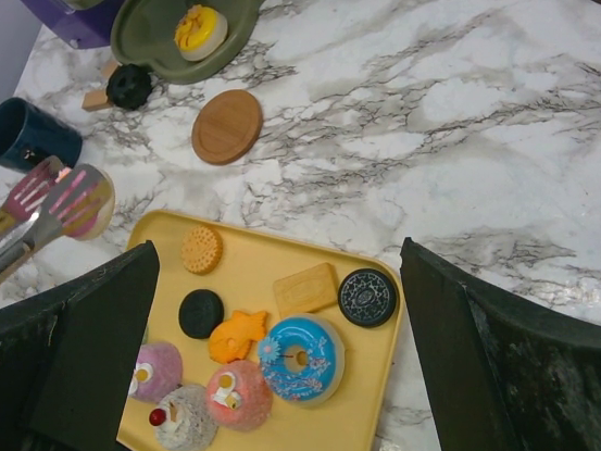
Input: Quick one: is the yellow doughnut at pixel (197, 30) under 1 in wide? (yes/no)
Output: No
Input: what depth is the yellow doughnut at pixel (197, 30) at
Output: Estimated at 0.503 m.
